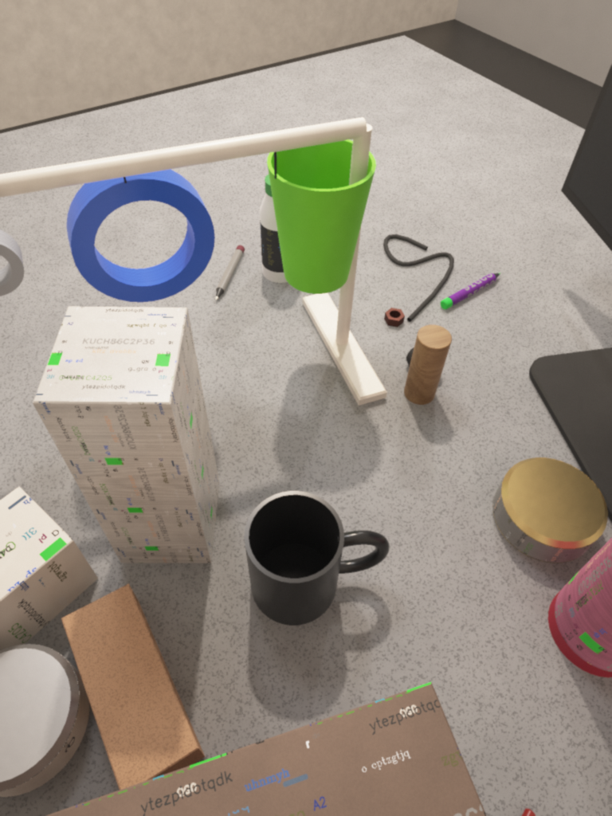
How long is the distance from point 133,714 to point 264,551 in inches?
5.75

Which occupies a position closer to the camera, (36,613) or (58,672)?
(58,672)

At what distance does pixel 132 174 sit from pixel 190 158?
0.134 feet

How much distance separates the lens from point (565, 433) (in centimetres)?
54.6

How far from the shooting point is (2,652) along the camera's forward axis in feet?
1.274

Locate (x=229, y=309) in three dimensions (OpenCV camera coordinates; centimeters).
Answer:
(-8.7, -11.2, 65.5)

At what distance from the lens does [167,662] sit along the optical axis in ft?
1.374

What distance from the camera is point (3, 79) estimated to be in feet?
8.075

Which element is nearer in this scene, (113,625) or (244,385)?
(113,625)

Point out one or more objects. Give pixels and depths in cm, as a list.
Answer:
- box [135,429]: 32.4 cm
- nut [394,314]: 65.0 cm

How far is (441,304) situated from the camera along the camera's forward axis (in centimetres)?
66.0

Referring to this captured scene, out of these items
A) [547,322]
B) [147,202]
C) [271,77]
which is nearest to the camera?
[547,322]

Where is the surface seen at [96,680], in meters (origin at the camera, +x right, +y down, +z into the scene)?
(-0.137, 0.179, 0.378)

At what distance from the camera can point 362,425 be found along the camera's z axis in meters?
0.557

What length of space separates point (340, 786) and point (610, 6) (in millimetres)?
3635

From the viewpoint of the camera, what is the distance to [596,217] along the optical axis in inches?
22.98

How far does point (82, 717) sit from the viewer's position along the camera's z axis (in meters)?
0.379

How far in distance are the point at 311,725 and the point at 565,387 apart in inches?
17.93
